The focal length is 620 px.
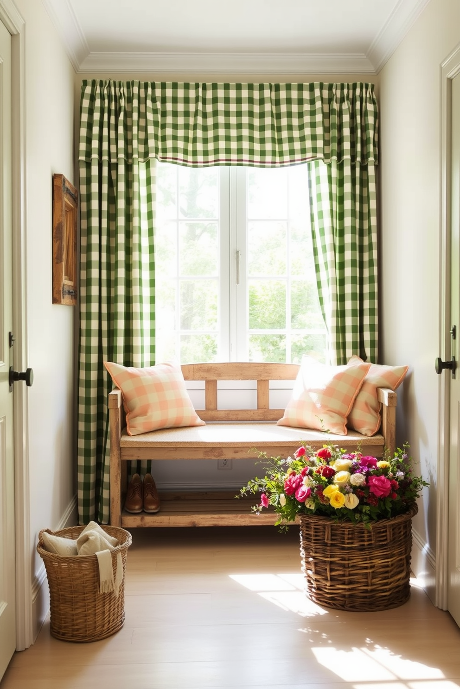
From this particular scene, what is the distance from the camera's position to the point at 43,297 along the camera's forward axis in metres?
2.66

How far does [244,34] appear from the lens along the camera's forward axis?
3.25 meters

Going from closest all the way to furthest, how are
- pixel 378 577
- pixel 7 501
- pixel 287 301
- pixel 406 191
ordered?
pixel 7 501 < pixel 378 577 < pixel 406 191 < pixel 287 301

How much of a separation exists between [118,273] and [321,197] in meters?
1.23

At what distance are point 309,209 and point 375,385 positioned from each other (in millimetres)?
1130

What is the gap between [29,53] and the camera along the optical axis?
239cm

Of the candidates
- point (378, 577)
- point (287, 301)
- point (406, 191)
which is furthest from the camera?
point (287, 301)

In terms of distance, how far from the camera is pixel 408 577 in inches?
103

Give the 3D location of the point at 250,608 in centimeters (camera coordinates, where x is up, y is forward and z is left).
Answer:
(-107, 254, -8)

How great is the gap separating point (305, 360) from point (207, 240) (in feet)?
3.07

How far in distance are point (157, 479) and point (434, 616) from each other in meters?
1.78

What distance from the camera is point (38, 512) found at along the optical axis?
98.6 inches

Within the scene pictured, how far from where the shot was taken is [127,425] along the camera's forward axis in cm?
320

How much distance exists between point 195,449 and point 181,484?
0.74 metres

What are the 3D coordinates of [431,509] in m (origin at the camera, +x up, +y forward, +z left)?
(-0.71, 2.69, -0.87)

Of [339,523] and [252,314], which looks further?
[252,314]

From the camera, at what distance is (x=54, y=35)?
2.91m

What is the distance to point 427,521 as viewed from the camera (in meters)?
2.76

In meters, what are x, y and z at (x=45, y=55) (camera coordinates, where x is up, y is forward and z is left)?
(1.26, 2.72, 0.80)

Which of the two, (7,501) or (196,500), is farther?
(196,500)

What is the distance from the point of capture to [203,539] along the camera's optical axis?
3291 millimetres

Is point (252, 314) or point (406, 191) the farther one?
point (252, 314)

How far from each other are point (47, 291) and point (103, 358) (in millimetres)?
789
